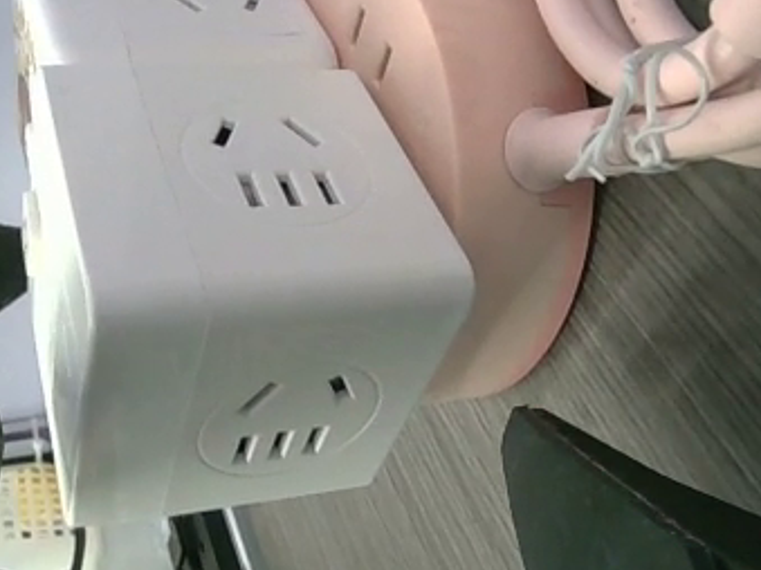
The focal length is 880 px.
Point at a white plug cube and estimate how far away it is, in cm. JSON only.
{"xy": [252, 281], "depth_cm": 12.2}
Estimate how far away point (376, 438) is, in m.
0.154
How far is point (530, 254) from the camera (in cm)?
15.0
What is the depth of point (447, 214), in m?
0.145
